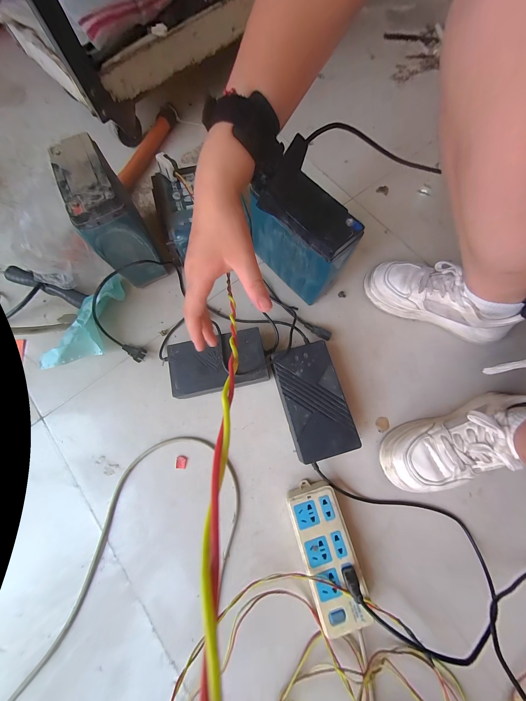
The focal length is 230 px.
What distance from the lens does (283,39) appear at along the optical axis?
18.7 cm

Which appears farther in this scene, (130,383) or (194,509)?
(130,383)

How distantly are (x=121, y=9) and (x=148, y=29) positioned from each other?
4.6cm

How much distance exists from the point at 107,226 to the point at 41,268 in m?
0.17

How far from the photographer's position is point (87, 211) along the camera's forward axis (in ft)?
1.07

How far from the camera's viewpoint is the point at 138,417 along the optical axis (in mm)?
428

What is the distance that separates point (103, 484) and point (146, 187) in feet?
2.07

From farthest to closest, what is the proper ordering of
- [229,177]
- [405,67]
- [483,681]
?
[405,67]
[483,681]
[229,177]

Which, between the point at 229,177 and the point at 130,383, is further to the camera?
the point at 130,383

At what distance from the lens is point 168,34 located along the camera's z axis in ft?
1.45

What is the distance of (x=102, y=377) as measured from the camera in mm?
444

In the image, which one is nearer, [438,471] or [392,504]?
[438,471]

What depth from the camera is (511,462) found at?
0.31m

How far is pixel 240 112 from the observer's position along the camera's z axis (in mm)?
186

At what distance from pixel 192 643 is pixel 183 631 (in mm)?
19

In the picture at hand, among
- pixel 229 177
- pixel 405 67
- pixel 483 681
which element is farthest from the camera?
pixel 405 67

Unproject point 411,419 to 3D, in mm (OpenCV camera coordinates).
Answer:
(269, 126, 421)

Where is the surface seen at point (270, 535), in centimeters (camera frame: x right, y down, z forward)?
(1.3, 30.1, 37.9)

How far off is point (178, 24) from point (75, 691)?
1.13 metres

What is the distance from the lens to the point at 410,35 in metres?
0.65

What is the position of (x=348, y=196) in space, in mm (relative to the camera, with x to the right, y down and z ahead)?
(200, -360, 543)

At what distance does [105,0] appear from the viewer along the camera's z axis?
0.40m
